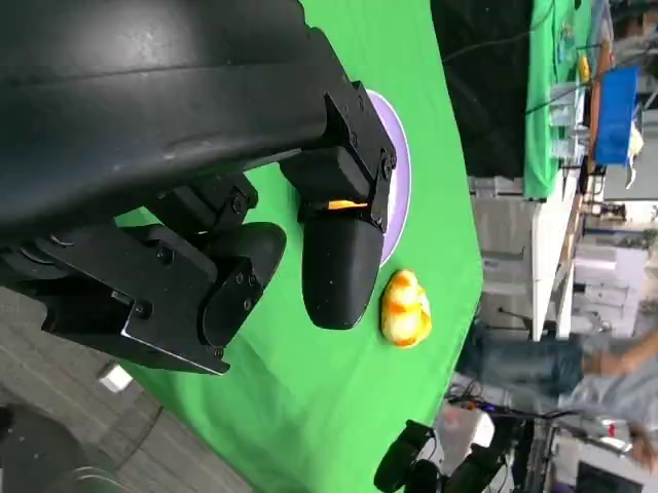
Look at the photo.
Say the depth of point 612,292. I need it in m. About 4.848 metres from the camera.
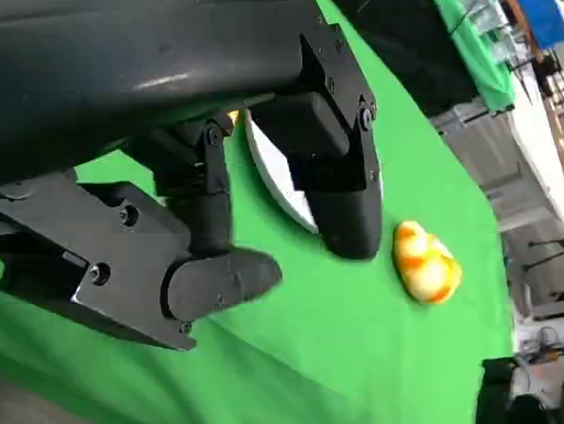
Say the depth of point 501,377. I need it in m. About 0.283 metres from the camera.
